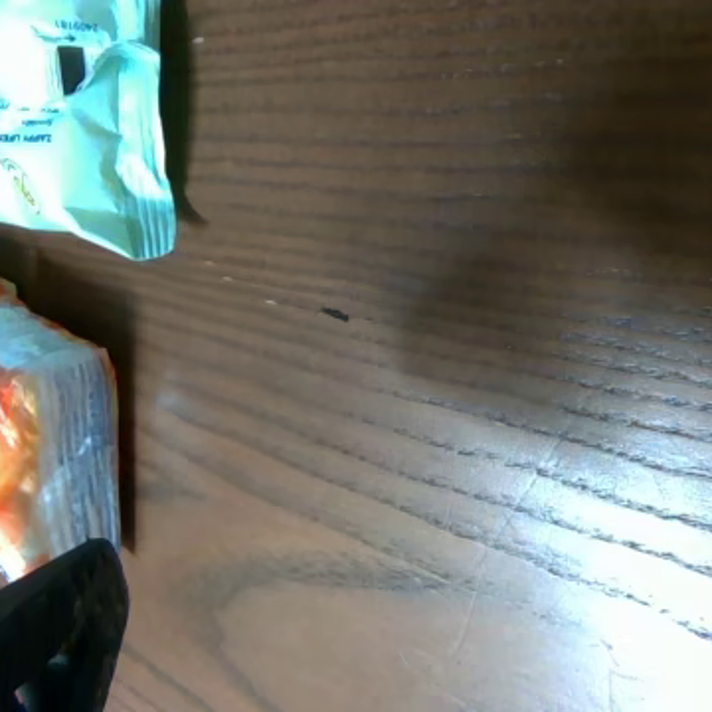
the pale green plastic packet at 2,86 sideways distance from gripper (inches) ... left by 4
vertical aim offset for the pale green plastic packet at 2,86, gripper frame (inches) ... up by 3
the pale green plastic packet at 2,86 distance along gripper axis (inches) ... 3
